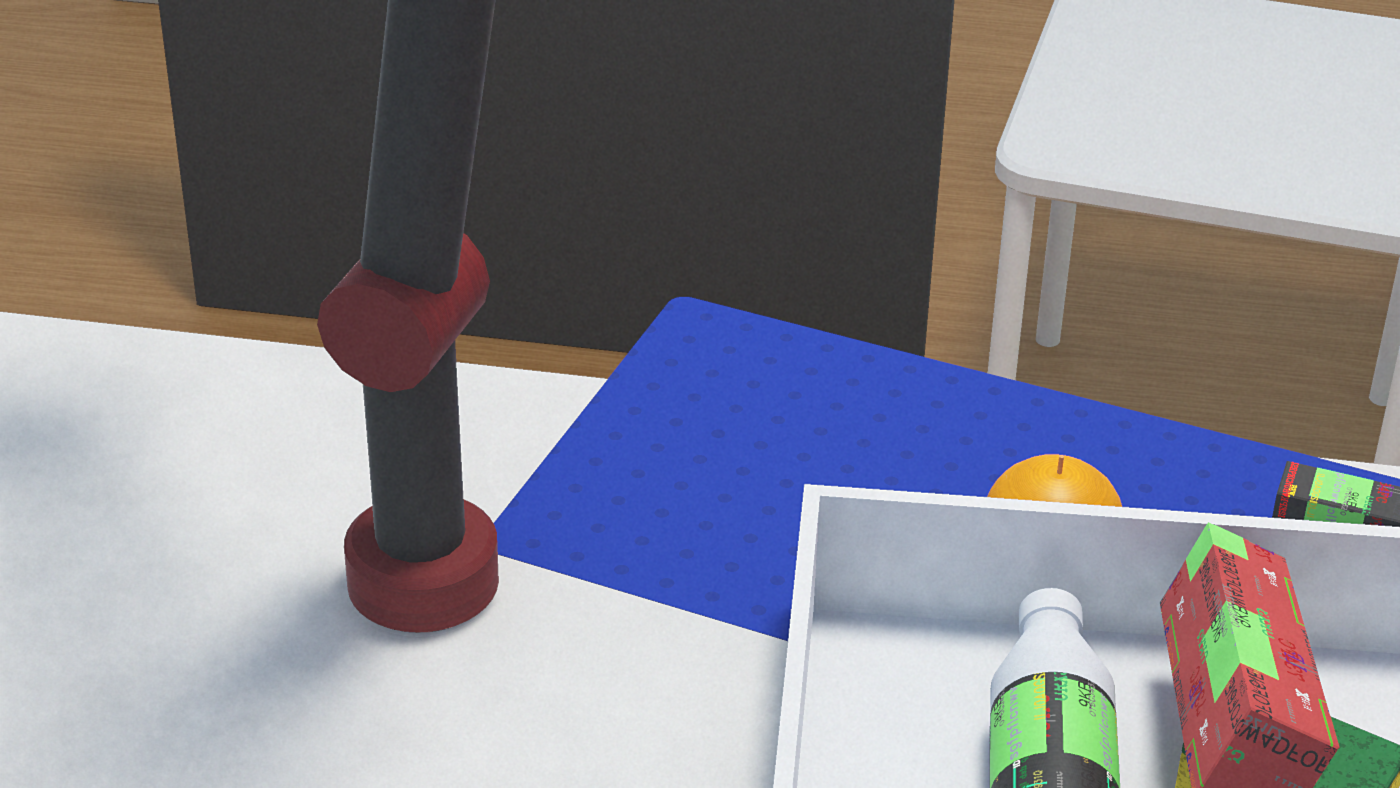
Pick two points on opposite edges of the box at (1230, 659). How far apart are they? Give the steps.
True span ≈ 6.3 cm
Edge pixels: (1171, 670), (1310, 646)
Span in the image = √((1310 − 1171)² + (670 − 646)²) = 141 px
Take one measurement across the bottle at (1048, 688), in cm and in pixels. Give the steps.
True span ≈ 5.5 cm
Edge pixels: (990, 688), (1114, 688)
Span in the image = 1114 − 990 = 124 px
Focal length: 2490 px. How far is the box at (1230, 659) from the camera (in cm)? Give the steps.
Distance from the camera = focal length × true span ÷ span in the image = 2490 × 6.3 ÷ 141 = 111.3 cm
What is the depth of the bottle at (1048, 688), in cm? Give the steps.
Distance from the camera = focal length × true span ÷ span in the image = 2490 × 5.5 ÷ 124 = 110.4 cm
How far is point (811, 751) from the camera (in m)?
1.150
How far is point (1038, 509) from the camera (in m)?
1.182
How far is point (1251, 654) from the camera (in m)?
1.043
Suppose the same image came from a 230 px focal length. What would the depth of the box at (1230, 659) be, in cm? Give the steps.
Distance from the camera = focal length × true span ÷ span in the image = 230 × 6.3 ÷ 141 = 10.3 cm
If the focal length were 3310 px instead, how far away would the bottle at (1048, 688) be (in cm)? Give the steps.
Distance from the camera = focal length × true span ÷ span in the image = 3310 × 5.5 ÷ 124 = 146.8 cm
